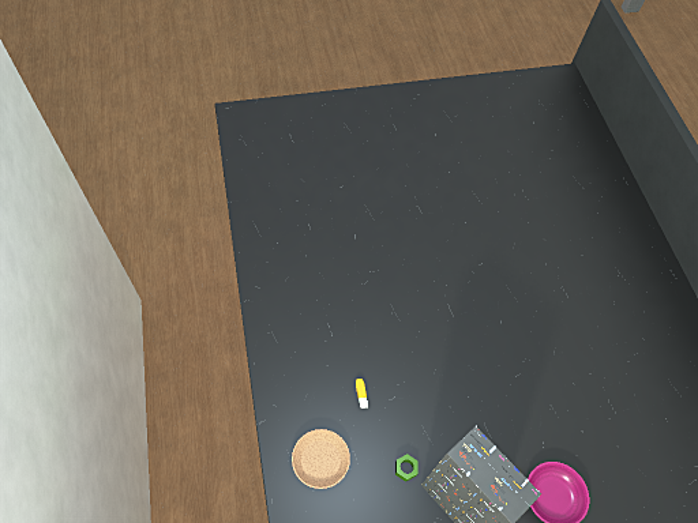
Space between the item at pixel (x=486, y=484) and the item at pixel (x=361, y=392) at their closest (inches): 5 in
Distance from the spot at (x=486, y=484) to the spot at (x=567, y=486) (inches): 11 in
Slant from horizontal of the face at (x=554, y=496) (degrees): 0 degrees
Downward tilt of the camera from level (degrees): 60 degrees
